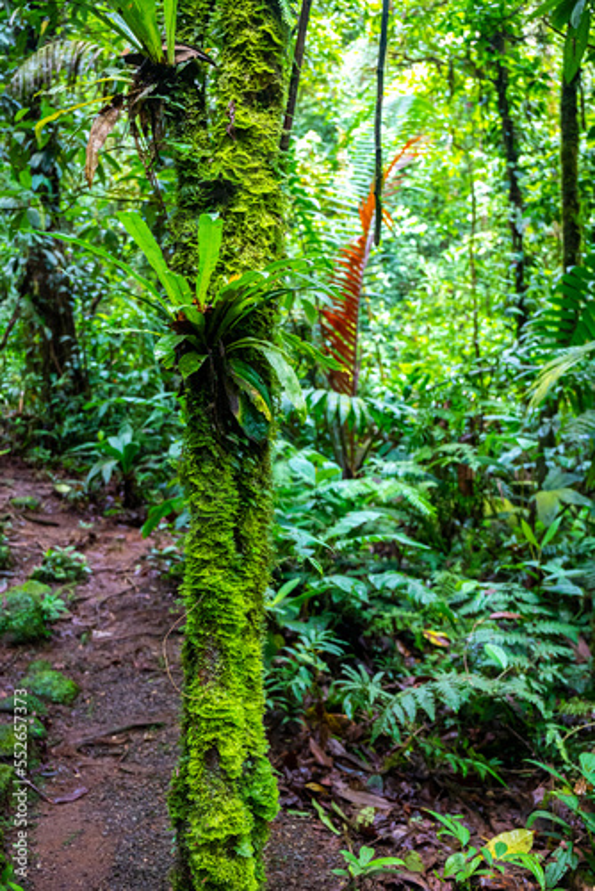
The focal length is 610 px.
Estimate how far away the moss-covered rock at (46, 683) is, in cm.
280.9
